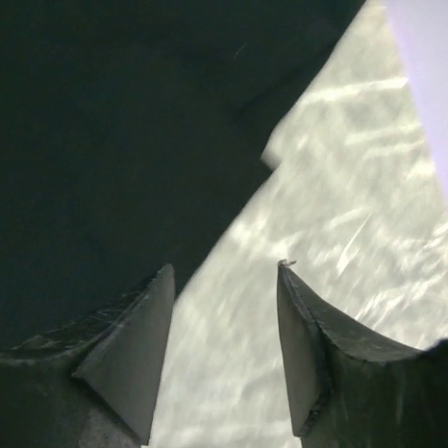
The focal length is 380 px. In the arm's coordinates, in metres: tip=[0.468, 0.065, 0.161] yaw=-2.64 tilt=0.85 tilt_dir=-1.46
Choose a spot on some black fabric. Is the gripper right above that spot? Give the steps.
Black fabric: at (96, 132)
Where the gripper would land: (155, 234)
Gap right in the picture ≈ -0.039 m
Gap up in the picture ≈ 0.073 m
Picture right, in the arm's axes = (cos(yaw), sin(yaw)) = (cos(-2.64), sin(-2.64)) = (-0.877, -0.481)
Picture up, in the arm's axes = (-sin(yaw), cos(yaw)) = (0.481, -0.877)
Move = gap right * picture right + gap up * picture up = -0.039 * (-0.877, -0.481) + 0.073 * (0.481, -0.877) = (0.069, -0.045) m
Target = tip + move = (0.468, 0.065) + (0.069, -0.045) = (0.537, 0.020) m
Distance to move = sqrt(0.069^2 + (-0.045)^2) = 0.082 m
Lined up (within 0.02 m)? 0.082 >= 0.02, so no
